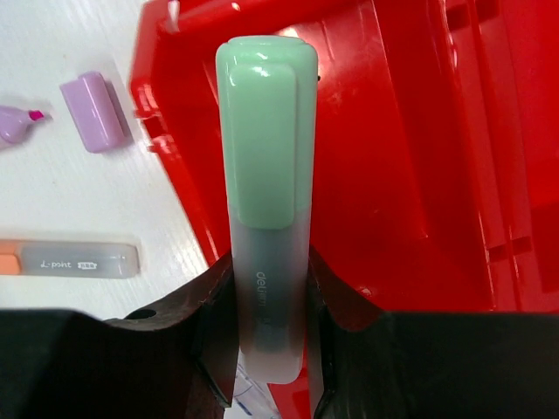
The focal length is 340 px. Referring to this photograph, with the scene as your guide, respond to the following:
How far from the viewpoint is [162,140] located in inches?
5.21

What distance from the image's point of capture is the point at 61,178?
0.217m

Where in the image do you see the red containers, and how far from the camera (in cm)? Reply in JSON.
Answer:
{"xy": [410, 166], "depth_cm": 19.7}

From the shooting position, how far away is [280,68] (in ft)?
0.243

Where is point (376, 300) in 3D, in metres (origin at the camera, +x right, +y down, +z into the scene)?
(0.049, 0.051, 0.186)

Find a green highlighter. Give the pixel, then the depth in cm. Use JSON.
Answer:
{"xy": [266, 201], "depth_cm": 8.9}

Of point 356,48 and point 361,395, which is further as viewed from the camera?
point 356,48

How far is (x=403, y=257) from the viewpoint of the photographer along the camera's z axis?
8.09 inches

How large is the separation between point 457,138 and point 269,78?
9.2 cm

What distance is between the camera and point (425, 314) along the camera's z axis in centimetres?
3.4

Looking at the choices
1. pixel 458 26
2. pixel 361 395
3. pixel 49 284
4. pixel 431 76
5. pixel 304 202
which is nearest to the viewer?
pixel 361 395

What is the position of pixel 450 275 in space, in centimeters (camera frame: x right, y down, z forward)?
(8.5, 3.6, 17.7)

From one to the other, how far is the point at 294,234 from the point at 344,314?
28 mm

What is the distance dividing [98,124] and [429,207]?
0.627 feet

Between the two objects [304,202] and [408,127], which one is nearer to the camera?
[304,202]

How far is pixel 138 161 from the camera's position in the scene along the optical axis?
211mm

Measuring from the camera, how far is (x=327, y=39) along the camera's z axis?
0.183 metres

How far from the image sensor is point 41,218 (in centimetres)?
22.7

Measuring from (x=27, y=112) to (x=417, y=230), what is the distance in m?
0.246
